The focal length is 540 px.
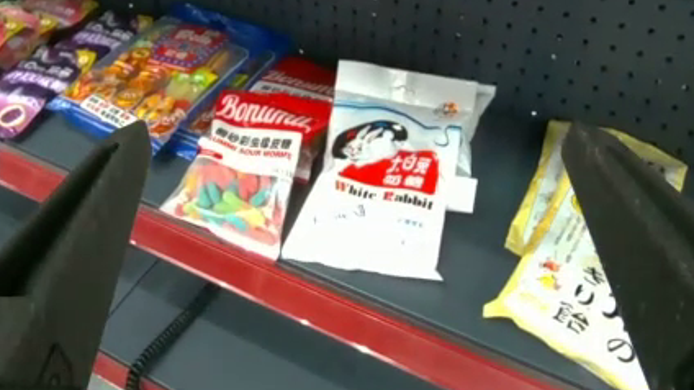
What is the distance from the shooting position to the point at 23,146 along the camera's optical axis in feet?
1.864

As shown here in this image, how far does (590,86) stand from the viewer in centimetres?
55.2

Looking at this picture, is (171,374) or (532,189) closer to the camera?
(532,189)

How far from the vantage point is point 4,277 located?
79mm

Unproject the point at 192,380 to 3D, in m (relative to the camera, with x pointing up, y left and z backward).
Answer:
(-0.278, 0.230, -0.806)

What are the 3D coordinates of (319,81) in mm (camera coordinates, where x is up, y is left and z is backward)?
(136, 32, -640)

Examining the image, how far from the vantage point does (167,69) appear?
60.7 cm

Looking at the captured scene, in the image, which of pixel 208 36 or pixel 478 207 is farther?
pixel 208 36

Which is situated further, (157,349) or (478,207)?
(157,349)

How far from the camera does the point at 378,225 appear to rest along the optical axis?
0.480m

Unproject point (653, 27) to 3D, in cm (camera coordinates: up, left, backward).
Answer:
(15.3, -27.8, -49.5)

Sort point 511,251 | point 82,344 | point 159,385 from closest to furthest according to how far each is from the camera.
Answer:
point 82,344 → point 511,251 → point 159,385

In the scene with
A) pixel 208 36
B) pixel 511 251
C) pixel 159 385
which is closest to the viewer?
pixel 511 251

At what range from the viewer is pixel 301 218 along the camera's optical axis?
0.493 meters

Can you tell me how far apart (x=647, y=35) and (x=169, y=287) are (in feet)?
2.457

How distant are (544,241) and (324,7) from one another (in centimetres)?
34.9

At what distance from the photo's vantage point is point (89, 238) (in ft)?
0.304

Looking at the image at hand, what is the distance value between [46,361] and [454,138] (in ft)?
1.540

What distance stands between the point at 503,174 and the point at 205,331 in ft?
1.749

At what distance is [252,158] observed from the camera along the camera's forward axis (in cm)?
51.9

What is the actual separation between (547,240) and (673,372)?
0.396 metres

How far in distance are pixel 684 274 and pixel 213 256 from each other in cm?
44.7

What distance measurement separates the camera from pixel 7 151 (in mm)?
567
